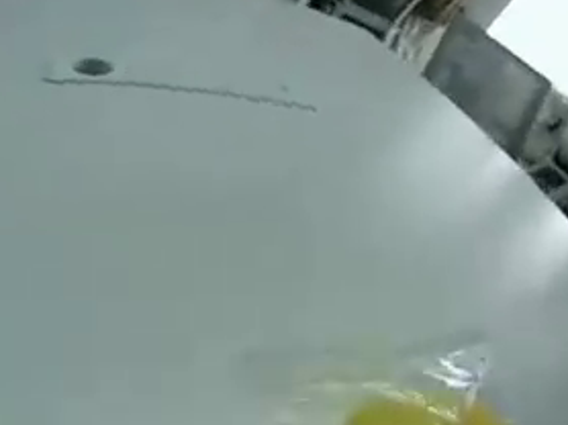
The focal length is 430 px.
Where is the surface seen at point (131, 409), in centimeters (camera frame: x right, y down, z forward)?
(-6.7, 7.5, 15.8)

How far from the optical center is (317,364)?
0.689 ft

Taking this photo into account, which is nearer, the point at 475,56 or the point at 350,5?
the point at 475,56

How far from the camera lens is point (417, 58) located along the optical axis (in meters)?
3.149

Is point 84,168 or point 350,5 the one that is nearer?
point 84,168

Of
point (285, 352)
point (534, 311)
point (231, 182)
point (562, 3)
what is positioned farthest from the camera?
point (562, 3)

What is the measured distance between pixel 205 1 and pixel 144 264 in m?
0.610

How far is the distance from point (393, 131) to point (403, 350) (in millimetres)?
347

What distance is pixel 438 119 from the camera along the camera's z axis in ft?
2.230

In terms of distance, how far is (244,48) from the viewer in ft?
1.791

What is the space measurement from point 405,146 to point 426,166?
4.1 cm

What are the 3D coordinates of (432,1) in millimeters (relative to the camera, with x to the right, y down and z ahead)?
(940, -1602, 2788)

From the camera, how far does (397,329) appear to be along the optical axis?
0.253 metres

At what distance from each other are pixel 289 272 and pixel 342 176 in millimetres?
144

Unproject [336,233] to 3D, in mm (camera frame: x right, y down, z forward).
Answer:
(37, 15, 307)

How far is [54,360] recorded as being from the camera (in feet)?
0.527

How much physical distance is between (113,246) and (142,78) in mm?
215

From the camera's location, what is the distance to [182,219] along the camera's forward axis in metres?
0.258

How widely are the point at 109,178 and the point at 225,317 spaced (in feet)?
0.399

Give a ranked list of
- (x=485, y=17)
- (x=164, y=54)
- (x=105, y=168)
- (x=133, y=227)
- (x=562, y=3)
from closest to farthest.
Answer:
(x=133, y=227), (x=105, y=168), (x=164, y=54), (x=562, y=3), (x=485, y=17)

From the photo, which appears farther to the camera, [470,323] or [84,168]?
[470,323]

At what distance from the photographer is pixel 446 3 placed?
9.121 feet

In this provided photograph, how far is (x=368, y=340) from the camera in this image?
0.237m
